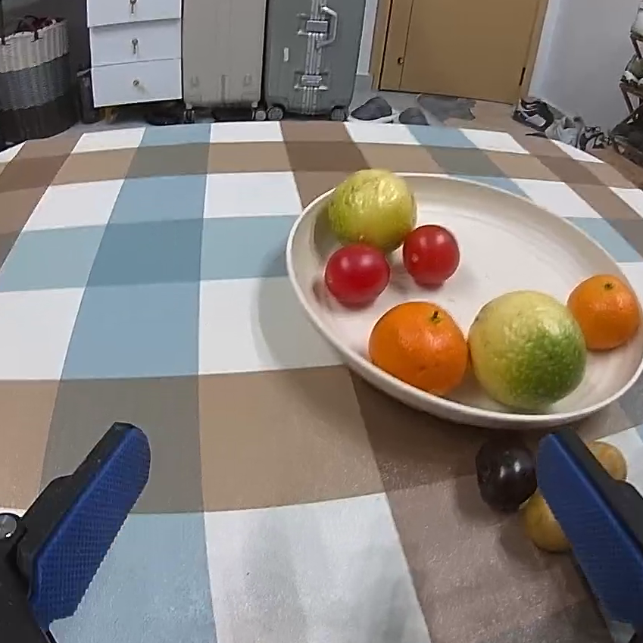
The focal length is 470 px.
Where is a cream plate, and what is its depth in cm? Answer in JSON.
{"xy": [513, 243], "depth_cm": 31.4}
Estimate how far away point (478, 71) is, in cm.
233.2
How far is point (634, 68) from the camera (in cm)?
148.5
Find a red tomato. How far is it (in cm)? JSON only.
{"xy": [357, 271], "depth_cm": 24.5}
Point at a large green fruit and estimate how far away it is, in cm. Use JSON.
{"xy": [525, 342], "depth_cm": 18.7}
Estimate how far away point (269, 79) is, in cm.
169.9
